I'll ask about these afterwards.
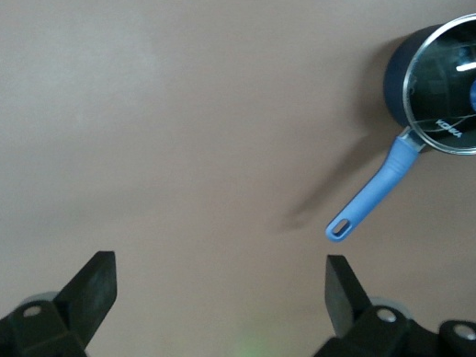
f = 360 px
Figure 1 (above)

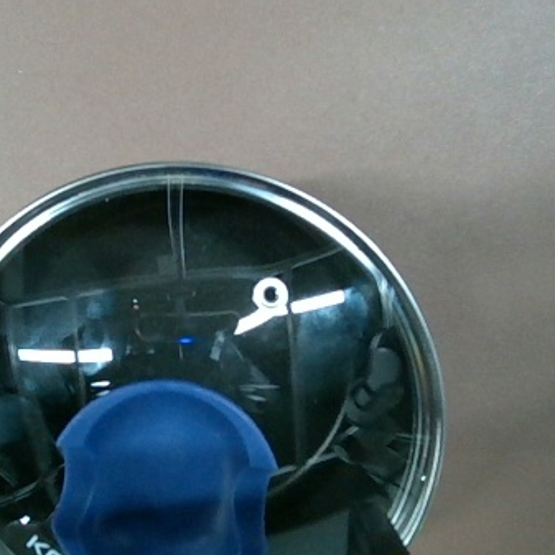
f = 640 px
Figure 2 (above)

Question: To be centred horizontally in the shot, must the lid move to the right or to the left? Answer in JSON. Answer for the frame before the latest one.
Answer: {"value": "left"}

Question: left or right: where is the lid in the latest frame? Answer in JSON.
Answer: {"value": "left"}

